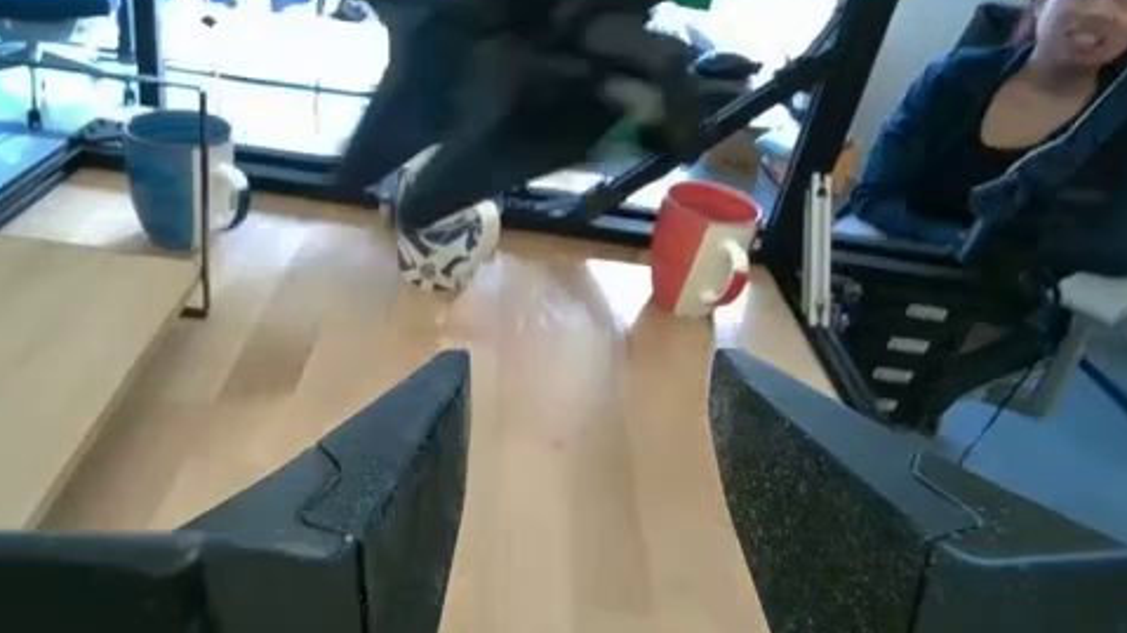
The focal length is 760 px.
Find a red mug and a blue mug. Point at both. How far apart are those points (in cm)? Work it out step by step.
Red mug: at (707, 215), depth ≈ 69.3 cm
Blue mug: at (163, 132), depth ≈ 64.5 cm
Difference in the image plane ≈ 47.8 cm
Depth difference = 69.3 - 64.5 = 4.8 cm
Total distance = √(difference in the image plane² + depth difference²) = √(47.8² + 4.8²) = 48.0 cm
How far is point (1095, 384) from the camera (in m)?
2.383
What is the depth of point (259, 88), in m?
3.134
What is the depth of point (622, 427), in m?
0.551
